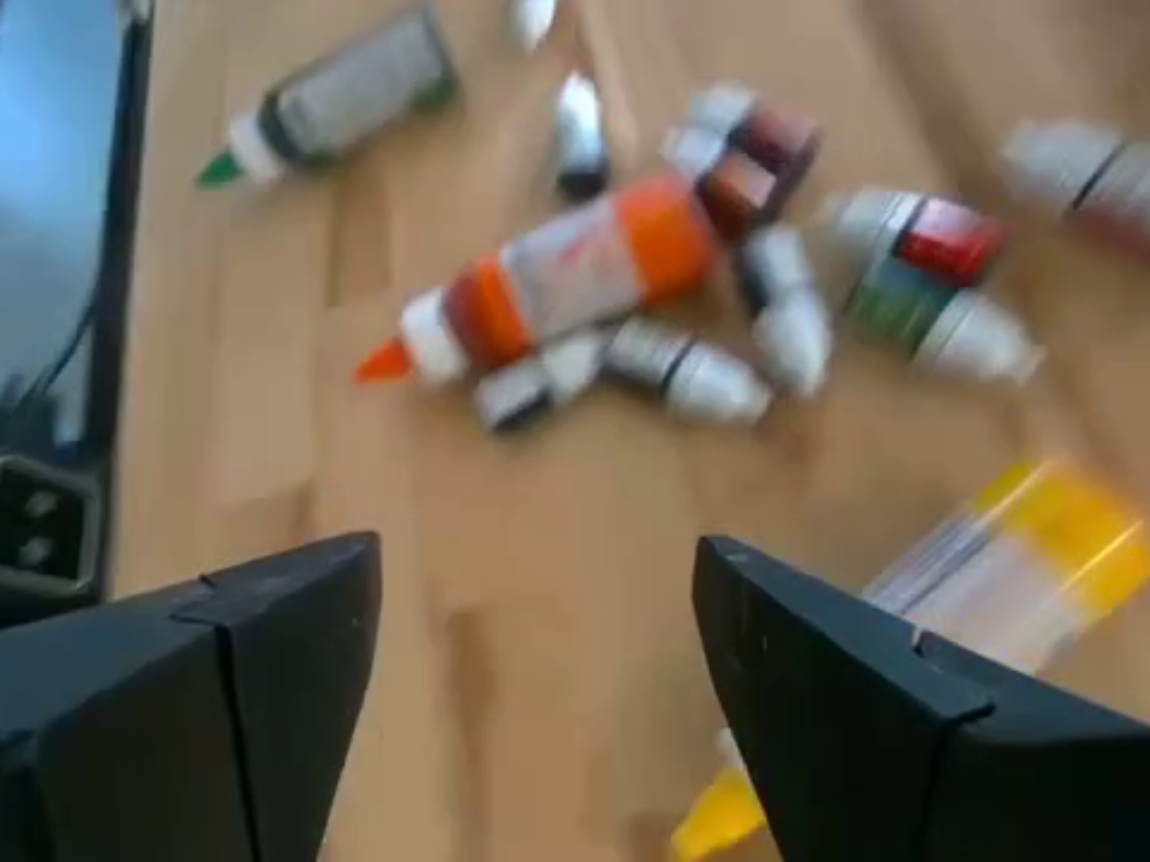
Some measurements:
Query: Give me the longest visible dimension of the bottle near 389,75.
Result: around 4.5 inches
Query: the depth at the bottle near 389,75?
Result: around 11.8 inches
